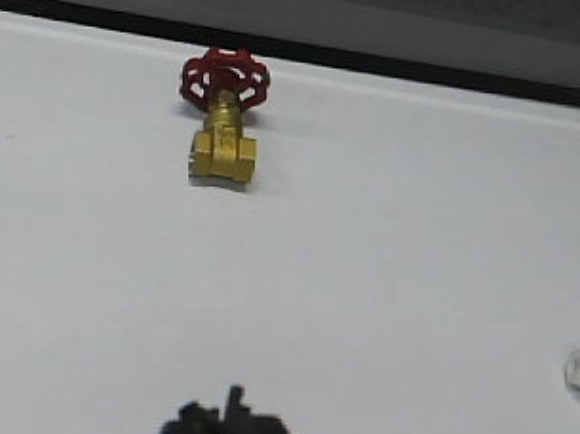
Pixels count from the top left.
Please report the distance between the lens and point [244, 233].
19.3 inches
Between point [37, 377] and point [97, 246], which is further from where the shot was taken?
point [97, 246]
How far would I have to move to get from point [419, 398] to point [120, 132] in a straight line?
8.6 inches
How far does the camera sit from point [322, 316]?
18.2 inches
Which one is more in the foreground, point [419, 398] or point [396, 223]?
point [419, 398]
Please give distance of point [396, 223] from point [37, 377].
8.7 inches
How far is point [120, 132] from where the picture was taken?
20.5 inches
